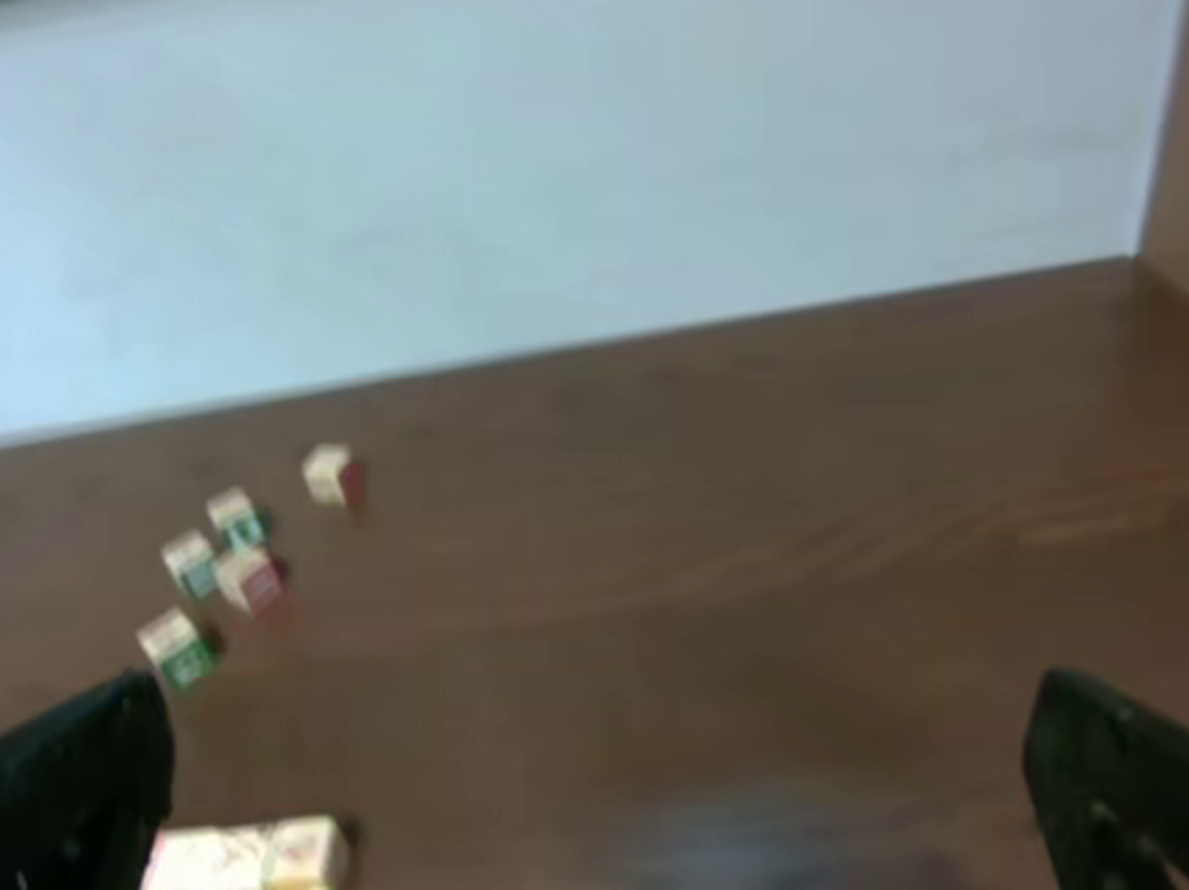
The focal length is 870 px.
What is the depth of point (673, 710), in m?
0.486
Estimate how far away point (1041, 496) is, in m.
0.577
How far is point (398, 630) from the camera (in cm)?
56.8
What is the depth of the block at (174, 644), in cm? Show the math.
Physical size ~ 4.7 cm
Endpoints: (156, 618), (198, 677)
Apparent size = sqrt((198 - 156)**2 + (677 - 618)**2) = 72 px
Distance = focal length * physical size / apparent size = 870 * 4.7 / 72 = 56.8 cm
